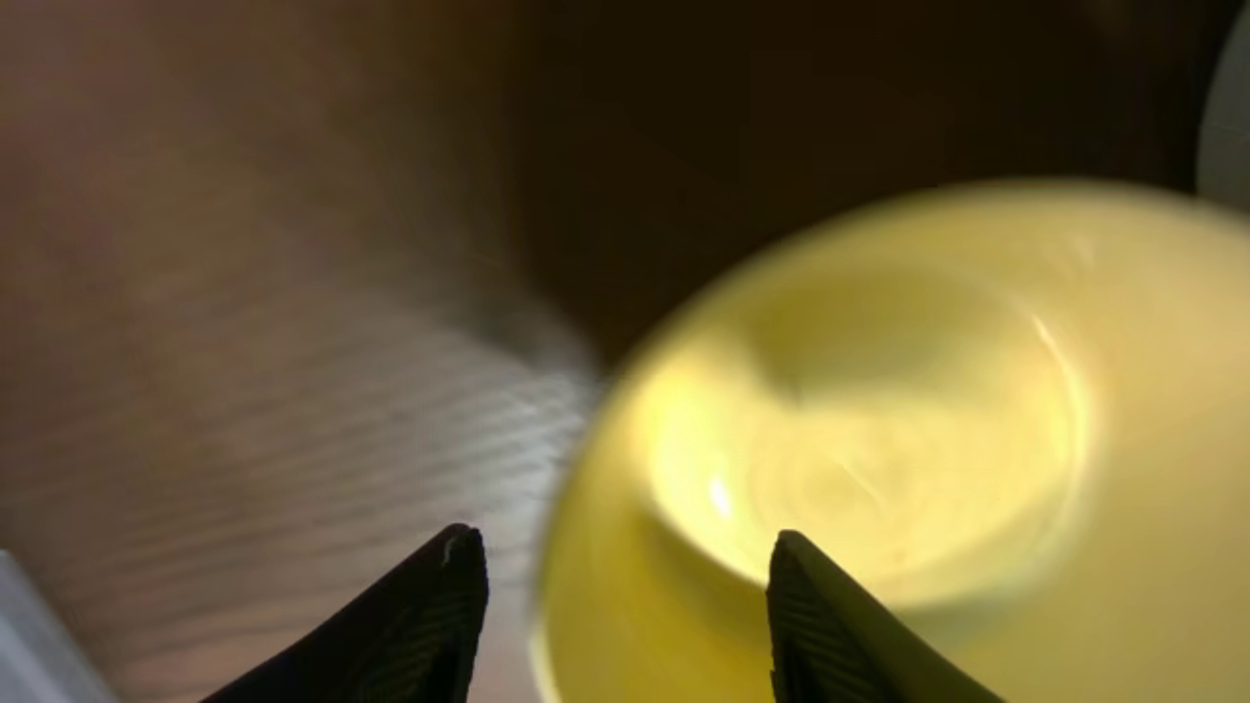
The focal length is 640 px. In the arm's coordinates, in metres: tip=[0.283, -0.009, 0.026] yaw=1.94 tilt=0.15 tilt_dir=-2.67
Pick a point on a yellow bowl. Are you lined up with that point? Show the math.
Yellow bowl: at (948, 391)
Where the gripper would land: (621, 493)
Offset right in the picture ≈ 0.057 m
Offset up in the picture ≈ 0.023 m
Picture right, in the arm's axes = (cos(yaw), sin(yaw)) = (cos(1.94), sin(1.94)) = (-0.361, 0.933)
Picture up, in the arm's axes = (-sin(yaw), cos(yaw)) = (-0.933, -0.361)
Move = offset right × picture right + offset up × picture up = 0.057 × (-0.361, 0.933) + 0.023 × (-0.933, -0.361) = (-0.042, 0.045) m
Target = tip + move = (0.283, -0.009) + (-0.042, 0.045) = (0.241, 0.036) m
Distance to move = √((-0.042)² + 0.045²) = 0.062 m
Lined up (within 0.02 m)? 0.062 ≥ 0.02, so no
